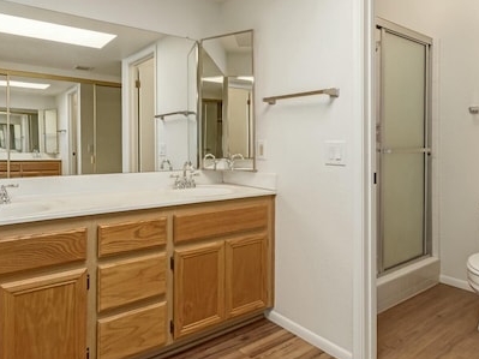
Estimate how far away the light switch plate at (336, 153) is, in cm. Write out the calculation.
Edges: (335, 140), (335, 166)
Actual size ≈ 14.4 cm
Apparent size = 166 − 140 = 26 px
Focal length ≈ 350 px
Depth = focal length × actual size / apparent size = 350 × 14.4 / 26 = 193.8 cm
